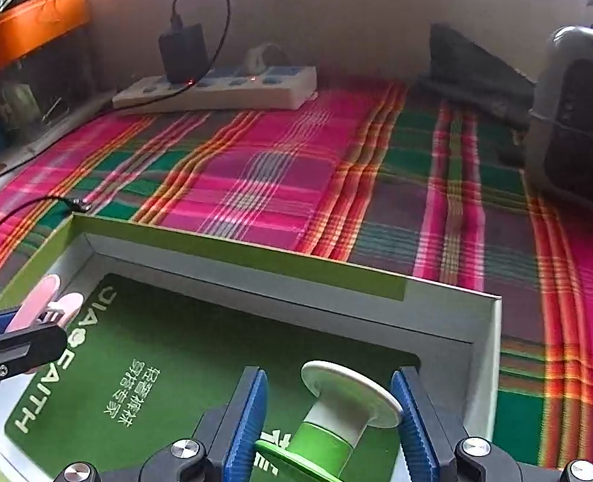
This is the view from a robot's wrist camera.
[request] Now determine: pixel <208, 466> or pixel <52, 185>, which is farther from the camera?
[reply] Pixel <52, 185>.
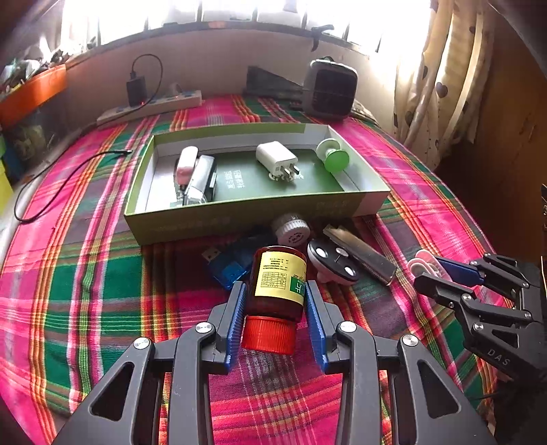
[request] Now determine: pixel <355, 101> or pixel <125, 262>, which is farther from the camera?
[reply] Pixel <355, 101>.
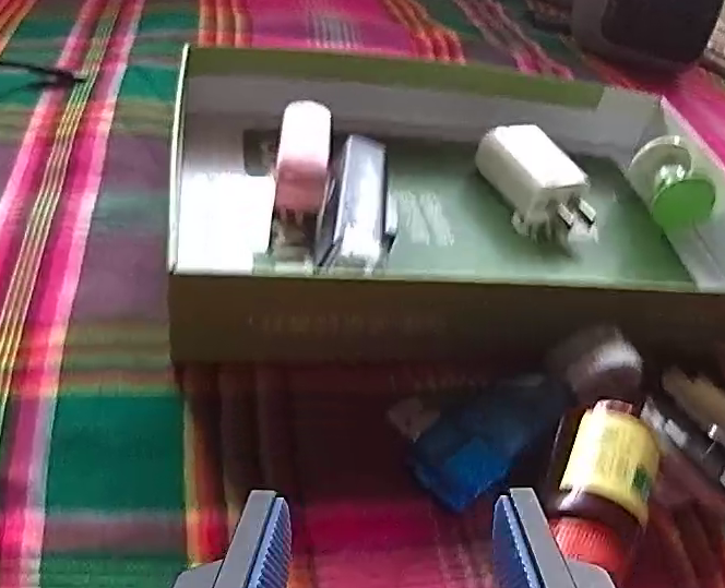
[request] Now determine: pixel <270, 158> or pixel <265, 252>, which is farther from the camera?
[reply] Pixel <270, 158>.
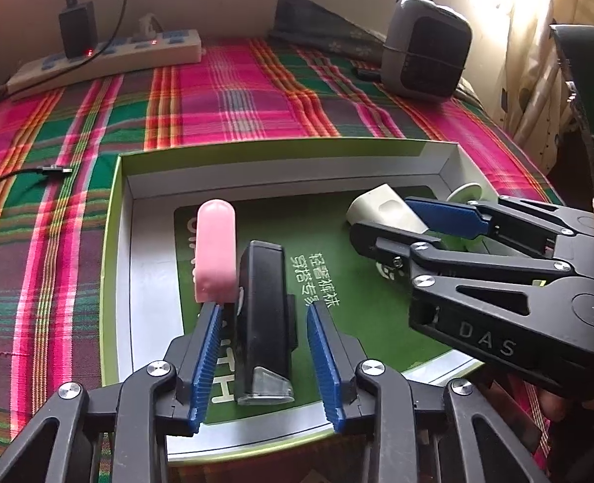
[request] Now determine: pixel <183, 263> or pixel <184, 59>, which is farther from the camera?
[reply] Pixel <184, 59>.
